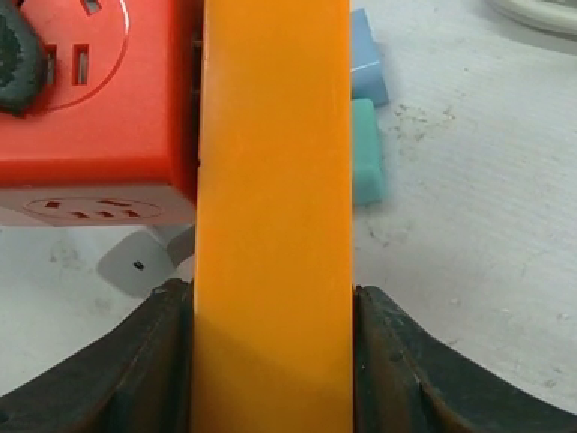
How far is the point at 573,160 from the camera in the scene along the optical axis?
0.27 metres

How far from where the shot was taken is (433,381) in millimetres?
87

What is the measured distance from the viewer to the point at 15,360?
29.4 cm

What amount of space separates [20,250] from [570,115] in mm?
262

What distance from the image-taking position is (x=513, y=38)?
0.30 metres

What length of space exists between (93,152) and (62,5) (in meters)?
0.03

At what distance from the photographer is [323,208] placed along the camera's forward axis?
0.13m

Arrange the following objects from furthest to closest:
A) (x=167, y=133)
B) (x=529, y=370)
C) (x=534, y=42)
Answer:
(x=534, y=42)
(x=529, y=370)
(x=167, y=133)

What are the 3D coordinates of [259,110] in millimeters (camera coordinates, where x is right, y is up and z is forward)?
(-6, 21, 130)

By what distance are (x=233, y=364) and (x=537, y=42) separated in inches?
9.31

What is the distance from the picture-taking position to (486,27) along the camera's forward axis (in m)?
0.30

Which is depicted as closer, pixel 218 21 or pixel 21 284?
pixel 218 21

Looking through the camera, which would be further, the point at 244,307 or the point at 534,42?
the point at 534,42

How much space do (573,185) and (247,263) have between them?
184 millimetres

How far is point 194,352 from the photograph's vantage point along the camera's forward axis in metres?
0.12

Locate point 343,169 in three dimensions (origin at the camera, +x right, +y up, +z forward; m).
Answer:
(0.011, 0.009, 0.128)

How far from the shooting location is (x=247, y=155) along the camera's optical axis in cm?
12.8

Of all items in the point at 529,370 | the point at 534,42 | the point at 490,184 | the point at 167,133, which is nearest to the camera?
the point at 167,133

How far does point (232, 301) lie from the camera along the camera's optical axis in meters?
0.12

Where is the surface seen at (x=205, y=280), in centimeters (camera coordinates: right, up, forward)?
(-1.6, -1.2, 12.5)

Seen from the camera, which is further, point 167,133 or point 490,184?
point 490,184

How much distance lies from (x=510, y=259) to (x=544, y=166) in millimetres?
44

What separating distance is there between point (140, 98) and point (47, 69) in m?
0.02
